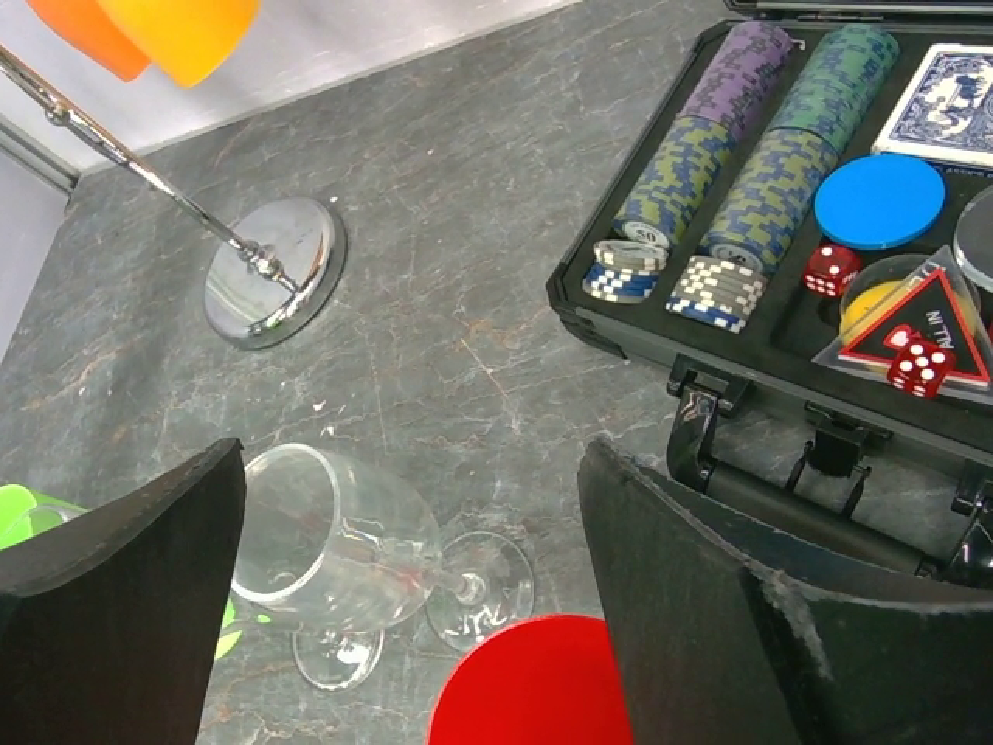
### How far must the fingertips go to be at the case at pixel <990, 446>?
0.242 m

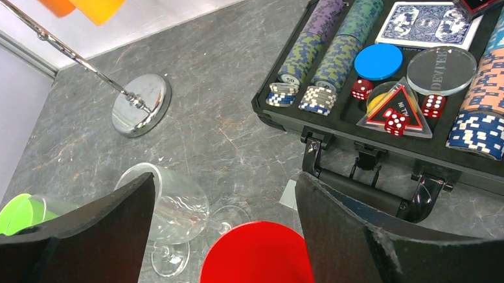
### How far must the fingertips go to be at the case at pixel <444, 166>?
0.226 m

